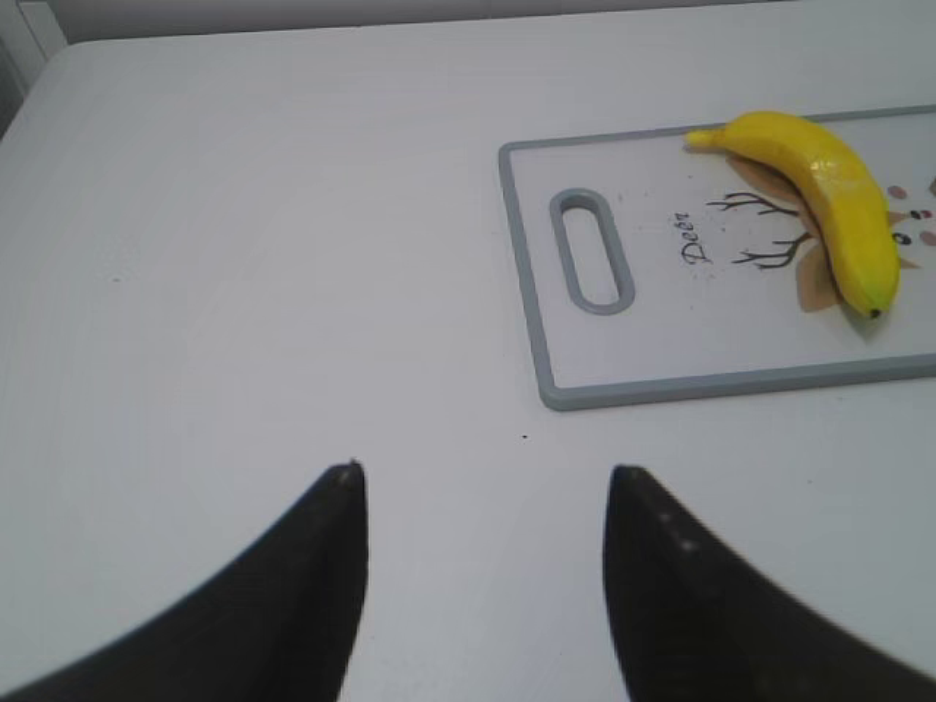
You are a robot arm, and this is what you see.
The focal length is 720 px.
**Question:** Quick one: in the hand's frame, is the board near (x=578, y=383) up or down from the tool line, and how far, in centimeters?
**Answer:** down by 9.3

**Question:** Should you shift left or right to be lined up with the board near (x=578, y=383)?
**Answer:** right

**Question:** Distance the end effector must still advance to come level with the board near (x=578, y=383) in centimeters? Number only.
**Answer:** 25.8

